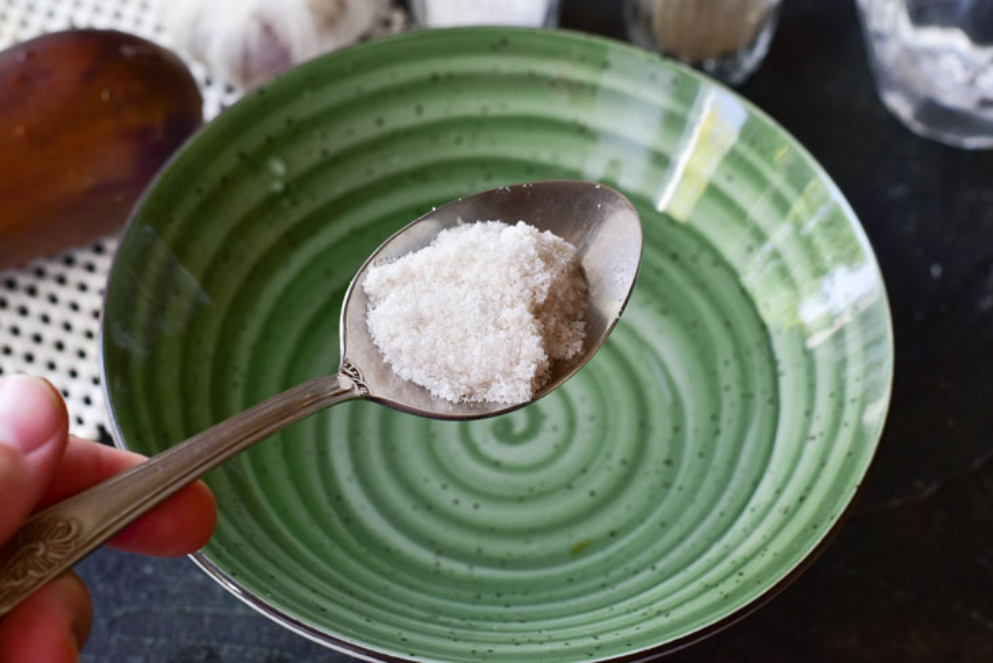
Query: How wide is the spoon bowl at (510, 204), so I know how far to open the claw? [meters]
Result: Approximately 0.041 meters.
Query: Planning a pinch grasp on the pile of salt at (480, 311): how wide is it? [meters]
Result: My estimate is 0.033 meters.
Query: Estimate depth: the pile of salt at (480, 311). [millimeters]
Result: The pile of salt at (480, 311) sits about 275 millimeters away.
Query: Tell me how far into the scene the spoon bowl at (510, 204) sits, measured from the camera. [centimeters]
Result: 29.7 centimeters or so.
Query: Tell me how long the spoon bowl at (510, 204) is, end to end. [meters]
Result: 0.065 meters end to end.
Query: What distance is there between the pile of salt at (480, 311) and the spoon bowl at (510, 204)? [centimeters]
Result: 3.2 centimeters
